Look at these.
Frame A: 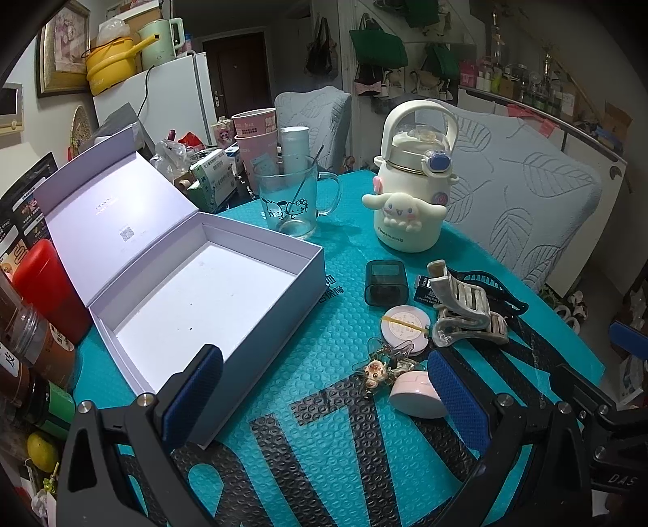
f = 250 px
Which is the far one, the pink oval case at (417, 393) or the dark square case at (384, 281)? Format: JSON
{"answer": "dark square case"}
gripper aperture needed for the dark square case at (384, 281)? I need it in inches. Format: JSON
{"answer_in": 1.7}
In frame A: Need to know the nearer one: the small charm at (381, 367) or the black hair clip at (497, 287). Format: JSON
{"answer": "small charm"}
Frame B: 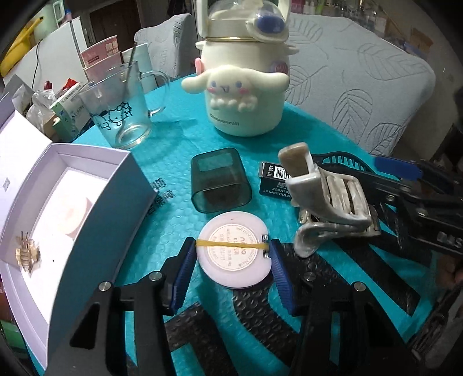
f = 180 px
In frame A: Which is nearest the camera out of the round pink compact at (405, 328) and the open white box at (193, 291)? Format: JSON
{"answer": "round pink compact"}
